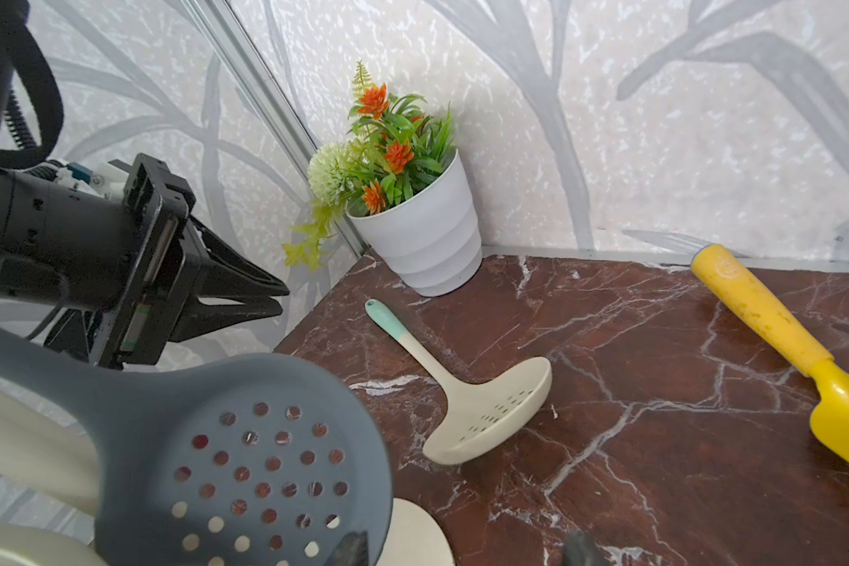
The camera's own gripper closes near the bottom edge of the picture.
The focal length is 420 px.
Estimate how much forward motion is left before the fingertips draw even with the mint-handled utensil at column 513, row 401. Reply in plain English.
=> 16.4cm forward.
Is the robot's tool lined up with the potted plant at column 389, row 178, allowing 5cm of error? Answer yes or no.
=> No
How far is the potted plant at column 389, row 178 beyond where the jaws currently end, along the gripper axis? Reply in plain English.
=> About 32.2cm.
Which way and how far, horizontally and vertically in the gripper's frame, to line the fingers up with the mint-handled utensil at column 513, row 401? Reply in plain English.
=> It's 3.4cm right and 8.7cm down.
